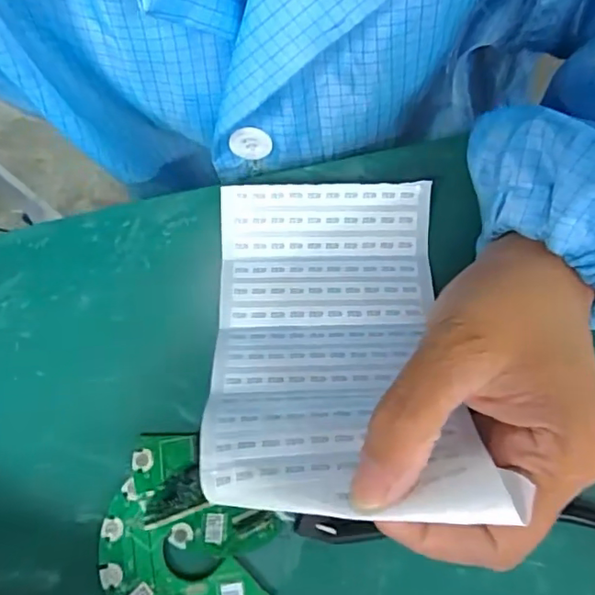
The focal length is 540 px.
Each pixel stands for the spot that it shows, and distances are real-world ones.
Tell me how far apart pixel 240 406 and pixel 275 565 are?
68 mm

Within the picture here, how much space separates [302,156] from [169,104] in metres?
0.064

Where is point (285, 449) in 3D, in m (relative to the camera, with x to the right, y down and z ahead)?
(-0.004, 0.049, 0.173)

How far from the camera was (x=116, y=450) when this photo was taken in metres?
0.218

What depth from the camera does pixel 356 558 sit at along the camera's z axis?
0.207 m

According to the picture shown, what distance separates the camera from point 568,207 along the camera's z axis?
0.163 metres

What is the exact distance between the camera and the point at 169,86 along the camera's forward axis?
0.223 meters

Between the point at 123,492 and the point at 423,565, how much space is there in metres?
0.121

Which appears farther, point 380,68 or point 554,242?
point 380,68

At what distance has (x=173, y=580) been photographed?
0.206 metres

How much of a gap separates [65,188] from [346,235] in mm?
1021

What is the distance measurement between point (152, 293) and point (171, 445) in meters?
0.064

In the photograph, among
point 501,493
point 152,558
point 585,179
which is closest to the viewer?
point 501,493

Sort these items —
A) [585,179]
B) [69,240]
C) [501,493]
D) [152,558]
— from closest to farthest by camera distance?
[501,493]
[585,179]
[152,558]
[69,240]

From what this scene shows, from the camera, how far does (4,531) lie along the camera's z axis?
0.709 ft

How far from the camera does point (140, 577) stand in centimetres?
20.7

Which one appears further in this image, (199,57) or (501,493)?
(199,57)

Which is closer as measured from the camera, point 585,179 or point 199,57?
point 585,179

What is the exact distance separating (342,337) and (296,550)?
8.5cm

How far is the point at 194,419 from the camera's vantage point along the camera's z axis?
222 millimetres

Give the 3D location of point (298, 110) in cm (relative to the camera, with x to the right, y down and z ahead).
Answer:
(0.1, -8.1, 23.2)

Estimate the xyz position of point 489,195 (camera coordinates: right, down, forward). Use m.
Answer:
(0.077, -0.041, 0.216)

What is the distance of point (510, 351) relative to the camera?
155mm
